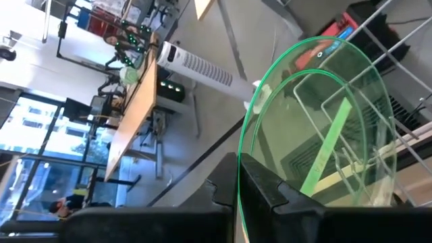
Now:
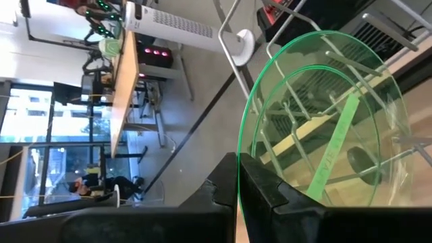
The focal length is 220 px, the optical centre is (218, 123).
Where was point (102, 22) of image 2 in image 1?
[125, 52]
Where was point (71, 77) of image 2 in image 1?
[82, 96]
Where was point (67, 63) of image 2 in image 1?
[83, 83]
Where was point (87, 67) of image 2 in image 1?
[102, 90]
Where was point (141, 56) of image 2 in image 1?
[158, 88]
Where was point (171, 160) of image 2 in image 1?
[165, 193]
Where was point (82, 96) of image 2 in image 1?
[89, 115]
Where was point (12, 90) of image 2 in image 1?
[20, 99]
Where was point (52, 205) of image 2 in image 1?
[28, 222]
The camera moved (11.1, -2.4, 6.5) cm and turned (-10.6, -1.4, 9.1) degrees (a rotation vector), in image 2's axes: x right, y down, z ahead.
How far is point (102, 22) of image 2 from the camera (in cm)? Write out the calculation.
In image 1: (125, 52)
Lens distortion: small
Corrected for the turn = (125, 52) rotated by (10.6, 1.4, -9.1) degrees = (111, 22)
Parallax in x = 111 - 102 = 9 px, too small to triangulate
Depth ≈ 292.8 cm
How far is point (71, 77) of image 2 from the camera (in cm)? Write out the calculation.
In image 1: (82, 96)
Lens distortion: small
Corrected for the turn = (82, 96) rotated by (10.6, 1.4, -9.1) degrees = (79, 76)
Parallax in x = 79 - 71 = 8 px, too small to triangulate
Depth ≈ 421.1 cm
